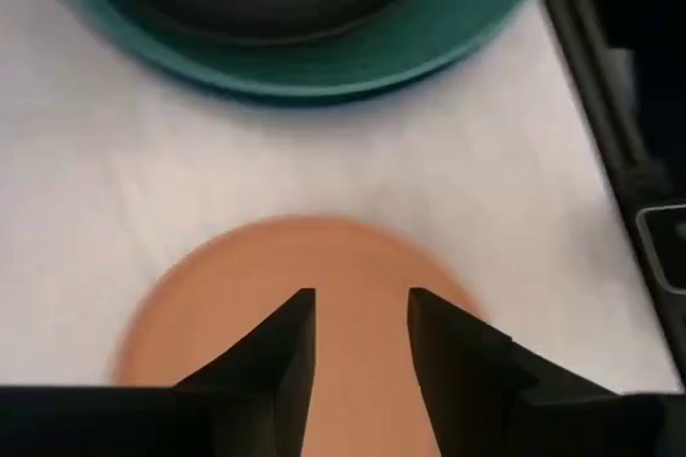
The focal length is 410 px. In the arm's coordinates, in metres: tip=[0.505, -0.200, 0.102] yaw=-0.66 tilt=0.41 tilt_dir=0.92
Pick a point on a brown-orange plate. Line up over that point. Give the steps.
Brown-orange plate: pixel (292, 274)
Going straight down, the gripper lands at: (344, 283)
Error right in the picture ≈ -0.026 m
Error up in the picture ≈ 0.005 m
Picture right, in the arm's axes = (cos(yaw), sin(yaw)) = (cos(-0.66), sin(-0.66)) = (0.790, -0.613)
Picture up, in the arm's axes = (-sin(yaw), cos(yaw)) = (0.613, 0.790)
Move = error right × picture right + error up × picture up = -0.026 × (0.790, -0.613) + 0.005 × (0.613, 0.790) = (-0.017, 0.020) m
New position = tip + move = (0.505, -0.200) + (-0.017, 0.020) = (0.488, -0.180) m
Distance to move = √((-0.017)² + 0.020²) = 0.026 m
Lined up to begin with (within 0.02 m)? 0.026 ≥ 0.02, so no
